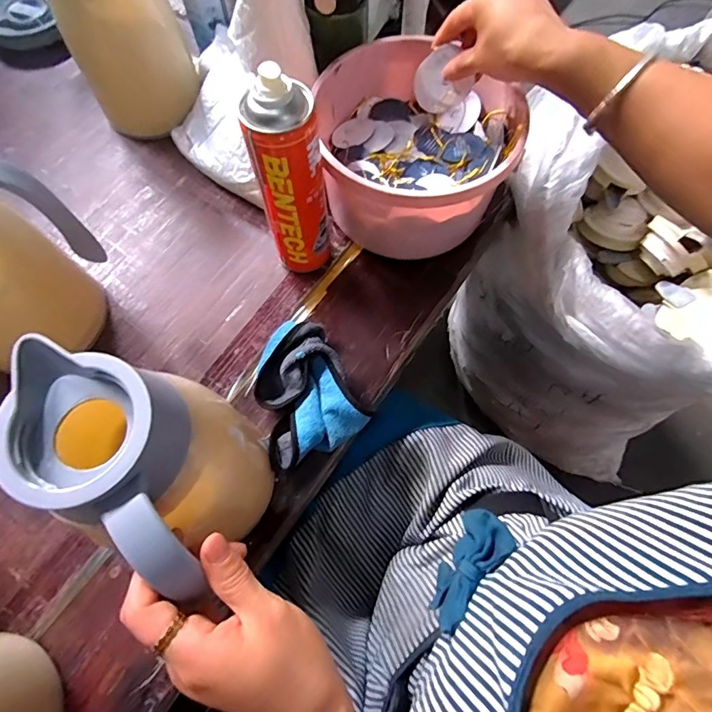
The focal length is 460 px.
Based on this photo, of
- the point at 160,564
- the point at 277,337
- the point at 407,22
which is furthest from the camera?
the point at 407,22

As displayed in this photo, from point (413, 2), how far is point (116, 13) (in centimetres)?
50.5

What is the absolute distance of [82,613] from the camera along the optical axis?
1.402ft

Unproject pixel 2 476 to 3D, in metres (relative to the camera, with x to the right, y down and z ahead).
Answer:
(-0.181, 0.062, 0.233)

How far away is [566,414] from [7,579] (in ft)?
2.663

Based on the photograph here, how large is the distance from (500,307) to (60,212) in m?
0.557

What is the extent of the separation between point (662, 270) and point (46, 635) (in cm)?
78.4

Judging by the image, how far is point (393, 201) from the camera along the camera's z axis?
43.7 cm

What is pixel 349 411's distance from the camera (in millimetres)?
452

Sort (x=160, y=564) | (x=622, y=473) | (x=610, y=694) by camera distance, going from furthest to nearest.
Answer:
(x=622, y=473) > (x=160, y=564) > (x=610, y=694)

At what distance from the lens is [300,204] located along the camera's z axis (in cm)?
44.1

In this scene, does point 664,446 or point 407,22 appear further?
point 664,446

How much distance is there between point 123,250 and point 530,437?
864 millimetres

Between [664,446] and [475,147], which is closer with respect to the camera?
[475,147]

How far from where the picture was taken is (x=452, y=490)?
1.683ft

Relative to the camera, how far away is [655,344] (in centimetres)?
45.6

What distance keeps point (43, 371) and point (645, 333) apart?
1.689ft

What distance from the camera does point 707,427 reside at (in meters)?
1.143

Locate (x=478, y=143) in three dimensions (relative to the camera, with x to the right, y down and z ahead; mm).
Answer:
(140, -242, 518)

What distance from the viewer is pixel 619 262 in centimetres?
62.0

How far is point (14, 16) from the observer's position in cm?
71.2

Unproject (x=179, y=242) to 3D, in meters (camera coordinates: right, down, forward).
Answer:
(-0.220, -0.140, 0.565)
